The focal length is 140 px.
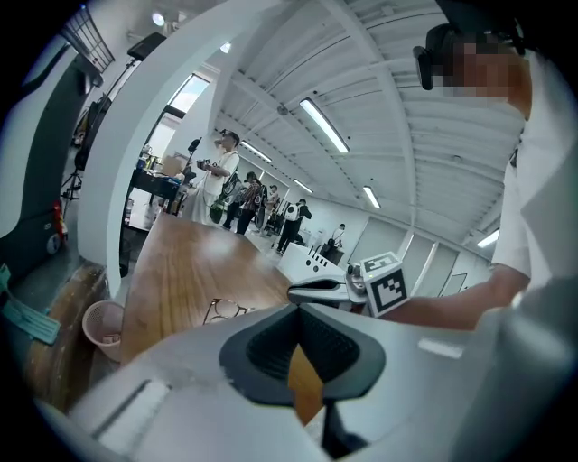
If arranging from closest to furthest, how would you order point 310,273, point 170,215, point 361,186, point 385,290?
point 385,290
point 170,215
point 310,273
point 361,186

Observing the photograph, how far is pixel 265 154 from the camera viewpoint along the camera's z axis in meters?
4.177

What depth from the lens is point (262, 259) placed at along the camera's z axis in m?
0.765

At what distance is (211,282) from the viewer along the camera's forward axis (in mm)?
375

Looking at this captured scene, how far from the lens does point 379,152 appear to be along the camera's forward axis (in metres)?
2.145

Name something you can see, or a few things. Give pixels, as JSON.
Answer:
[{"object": "glasses", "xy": [222, 309]}]

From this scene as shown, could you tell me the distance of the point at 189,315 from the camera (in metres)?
0.231

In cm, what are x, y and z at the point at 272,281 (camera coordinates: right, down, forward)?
(-9.2, 21.4, 57.5)

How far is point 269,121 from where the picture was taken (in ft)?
8.703

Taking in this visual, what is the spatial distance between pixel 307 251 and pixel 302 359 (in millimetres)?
2388

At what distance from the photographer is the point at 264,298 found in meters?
0.439

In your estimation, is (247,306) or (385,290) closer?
(385,290)

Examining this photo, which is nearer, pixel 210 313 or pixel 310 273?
pixel 210 313

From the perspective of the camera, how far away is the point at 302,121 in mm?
2297

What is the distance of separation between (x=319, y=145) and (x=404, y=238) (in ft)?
12.570

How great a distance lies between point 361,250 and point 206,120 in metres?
7.219

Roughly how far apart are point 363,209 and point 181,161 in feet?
21.723

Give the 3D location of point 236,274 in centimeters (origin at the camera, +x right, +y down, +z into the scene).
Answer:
(-22.0, 15.9, 48.9)
